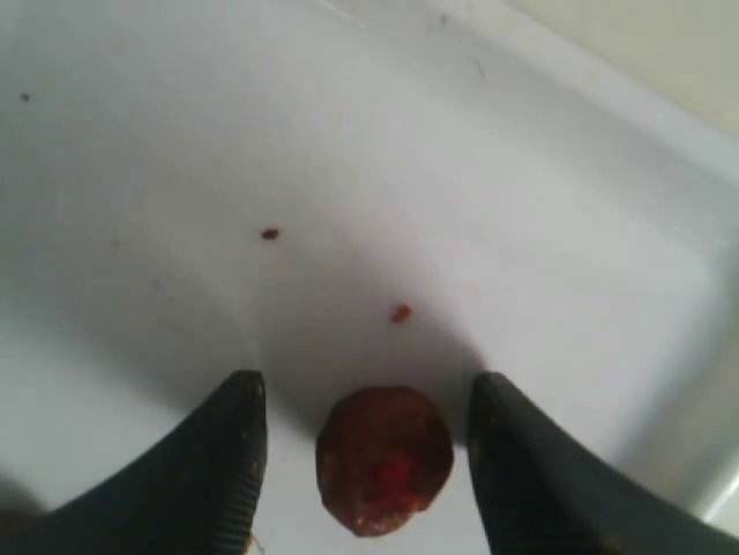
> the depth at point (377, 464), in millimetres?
111 mm
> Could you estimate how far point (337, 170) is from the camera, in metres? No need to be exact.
0.12 m
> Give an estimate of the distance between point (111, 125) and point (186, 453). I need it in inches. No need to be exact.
3 in
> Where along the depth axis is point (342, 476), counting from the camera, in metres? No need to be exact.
0.11 m
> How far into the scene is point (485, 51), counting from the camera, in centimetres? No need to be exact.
11 cm
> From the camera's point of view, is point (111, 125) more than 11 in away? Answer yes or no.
no
